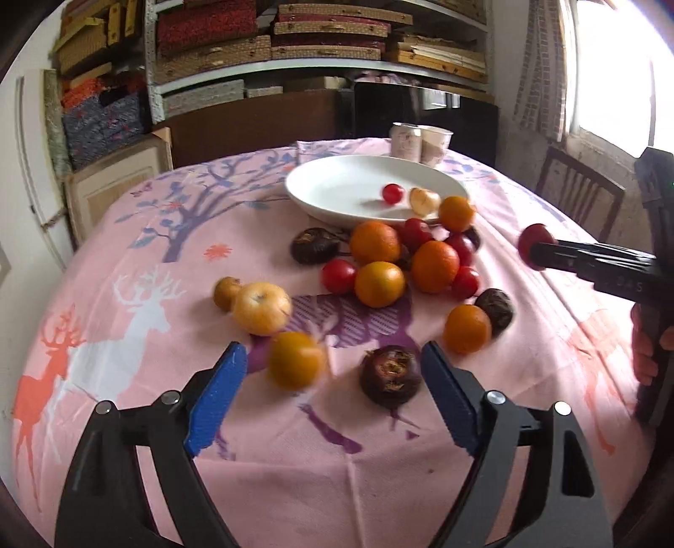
depth from camera for point (x=338, y=172)
around 40.3 cm
Point (x=291, y=77) is how far from the camera?
around 99.2 cm
I'd like the distance from the camera to point (x=414, y=255).
around 21.1 cm
